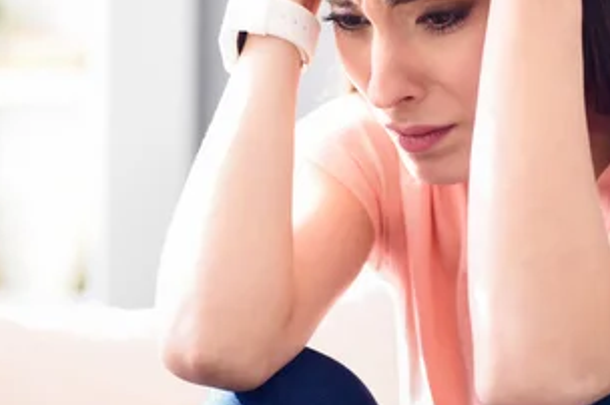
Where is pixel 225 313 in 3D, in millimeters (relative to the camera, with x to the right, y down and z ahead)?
(-71, 100, 1409)

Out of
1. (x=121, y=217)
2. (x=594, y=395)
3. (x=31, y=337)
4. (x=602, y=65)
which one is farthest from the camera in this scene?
(x=121, y=217)

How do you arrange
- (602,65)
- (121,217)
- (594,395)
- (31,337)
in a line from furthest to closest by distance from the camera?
(121,217)
(31,337)
(602,65)
(594,395)

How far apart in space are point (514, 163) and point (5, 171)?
2.36m

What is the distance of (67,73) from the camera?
3.12 meters

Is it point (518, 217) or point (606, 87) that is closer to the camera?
point (518, 217)

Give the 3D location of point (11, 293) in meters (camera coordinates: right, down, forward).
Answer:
(-0.62, 0.19, 3.30)

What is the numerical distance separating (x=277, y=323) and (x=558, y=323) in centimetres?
30

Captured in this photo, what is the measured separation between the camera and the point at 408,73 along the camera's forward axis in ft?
4.47

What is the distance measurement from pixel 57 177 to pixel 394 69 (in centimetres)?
212

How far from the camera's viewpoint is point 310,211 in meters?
1.59

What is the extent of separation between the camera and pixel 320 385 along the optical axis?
1.38 m

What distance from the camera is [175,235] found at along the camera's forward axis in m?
1.52

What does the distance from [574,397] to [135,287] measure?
1.90m

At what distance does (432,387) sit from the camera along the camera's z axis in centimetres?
160

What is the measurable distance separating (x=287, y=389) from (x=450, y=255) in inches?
13.0

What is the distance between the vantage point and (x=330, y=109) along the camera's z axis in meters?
1.70

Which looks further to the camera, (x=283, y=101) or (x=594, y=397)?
(x=283, y=101)

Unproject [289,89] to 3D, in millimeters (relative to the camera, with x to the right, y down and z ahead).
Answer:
(-15, -111, 1534)

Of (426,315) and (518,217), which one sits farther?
(426,315)

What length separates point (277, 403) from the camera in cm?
135

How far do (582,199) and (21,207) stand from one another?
7.65ft

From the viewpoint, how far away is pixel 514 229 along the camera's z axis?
4.09ft
